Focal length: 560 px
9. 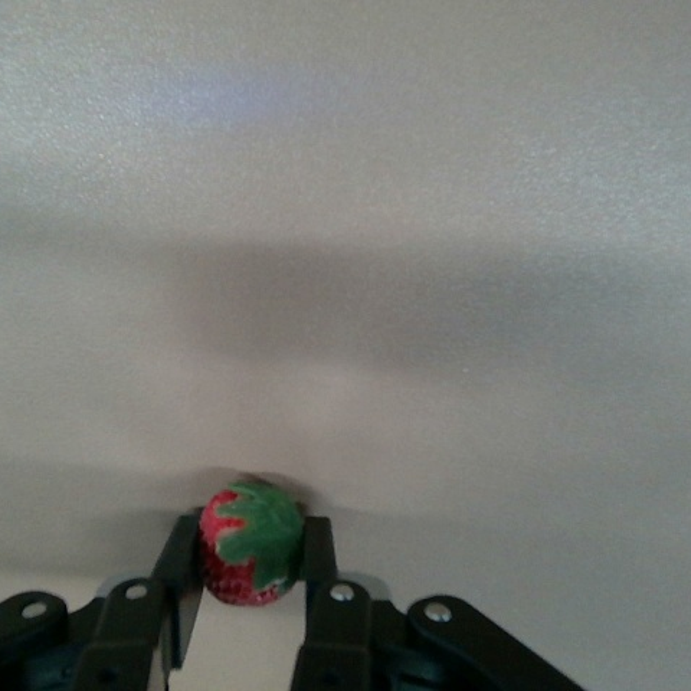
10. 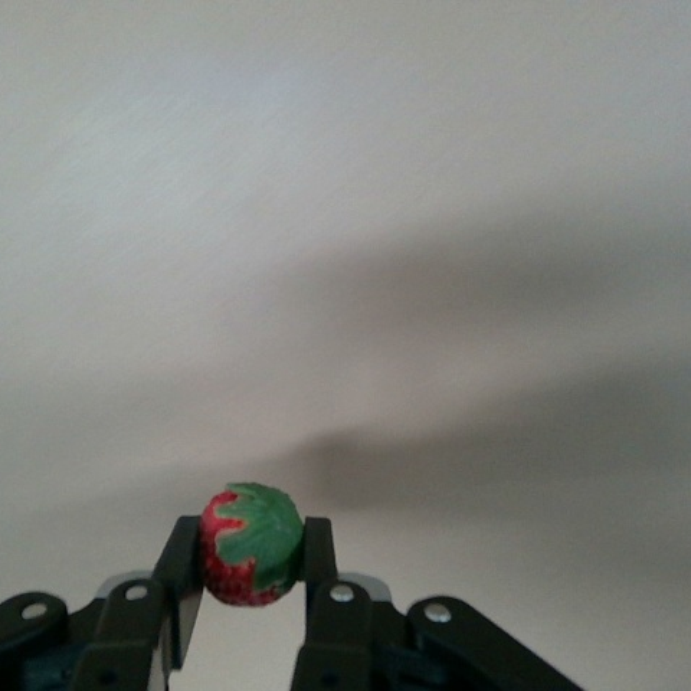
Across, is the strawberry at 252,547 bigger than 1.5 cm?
Yes
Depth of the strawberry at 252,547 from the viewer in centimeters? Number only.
13.5
